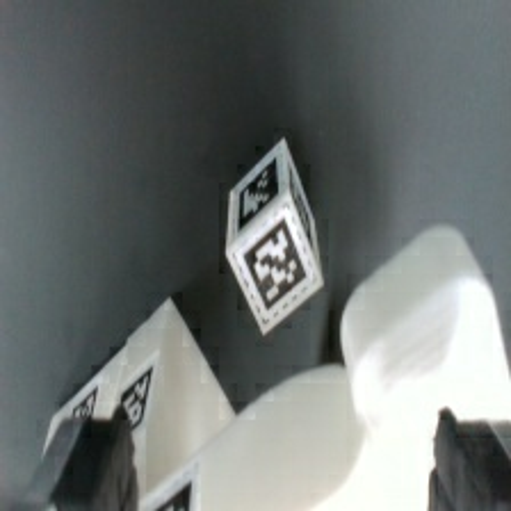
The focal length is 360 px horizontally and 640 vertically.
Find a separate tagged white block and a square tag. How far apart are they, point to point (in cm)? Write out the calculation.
Separate tagged white block: pixel (272, 252), depth ≈ 14.9 cm
Square tag: pixel (274, 268), depth ≈ 15.2 cm
Offset in the image plane ≈ 0.4 cm
Depth offset = 15.2 − 14.9 = 0.3 cm
Straight-line distance = √(offset in the image plane² + depth offset²) = √(0.4² + 0.3²) = 0.5 cm
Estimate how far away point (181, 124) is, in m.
0.163
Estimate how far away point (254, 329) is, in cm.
20.1
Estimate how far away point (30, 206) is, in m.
0.175
